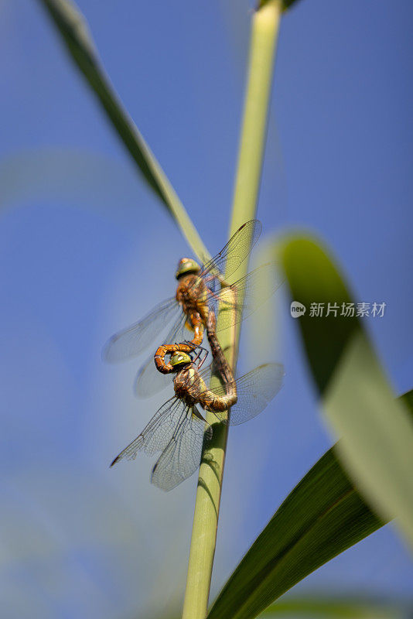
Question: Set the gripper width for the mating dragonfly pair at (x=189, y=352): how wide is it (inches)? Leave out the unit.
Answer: 2.7

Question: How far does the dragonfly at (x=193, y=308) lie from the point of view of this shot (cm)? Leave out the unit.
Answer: 33.5

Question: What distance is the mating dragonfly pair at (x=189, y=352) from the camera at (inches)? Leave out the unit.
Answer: 12.6

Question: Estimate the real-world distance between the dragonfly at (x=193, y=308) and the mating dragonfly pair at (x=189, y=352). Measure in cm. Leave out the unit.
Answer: 2.3

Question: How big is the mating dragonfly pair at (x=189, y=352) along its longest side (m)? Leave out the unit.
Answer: 0.109

